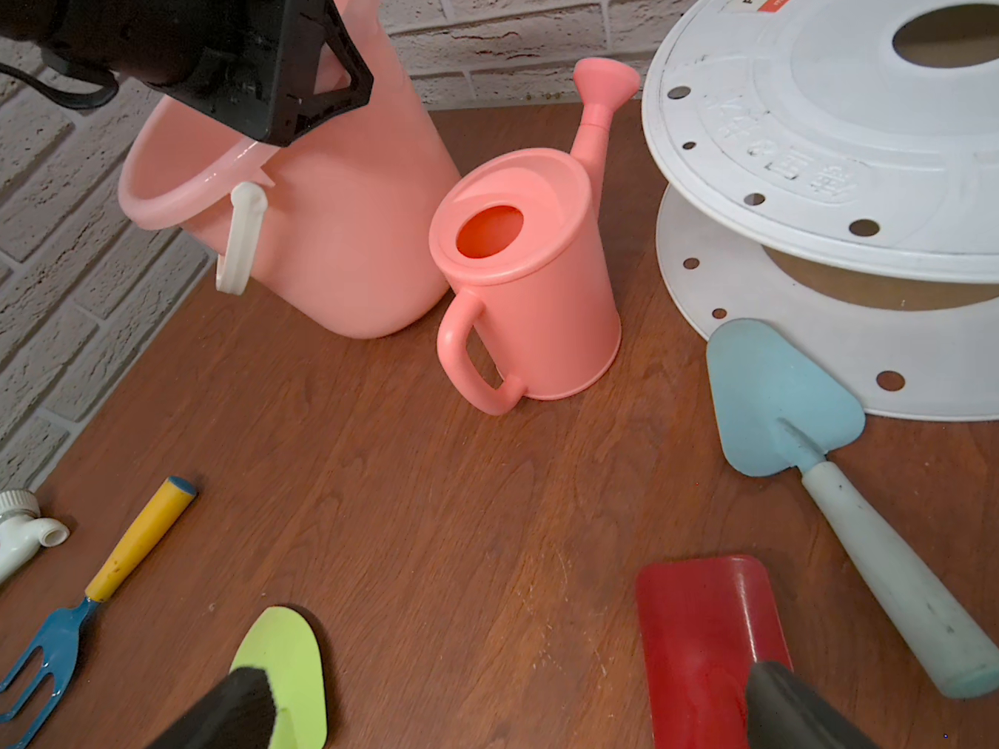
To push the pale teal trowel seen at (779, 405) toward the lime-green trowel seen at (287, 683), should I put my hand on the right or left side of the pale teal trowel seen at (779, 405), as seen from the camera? Right.
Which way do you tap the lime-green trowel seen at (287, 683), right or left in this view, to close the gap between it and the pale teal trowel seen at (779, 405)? Right.
